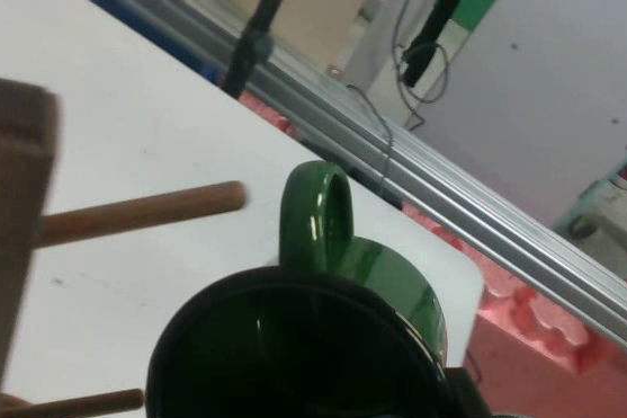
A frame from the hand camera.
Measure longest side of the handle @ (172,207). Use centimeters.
5.9 centimeters.
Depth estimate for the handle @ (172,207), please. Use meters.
0.201 meters.
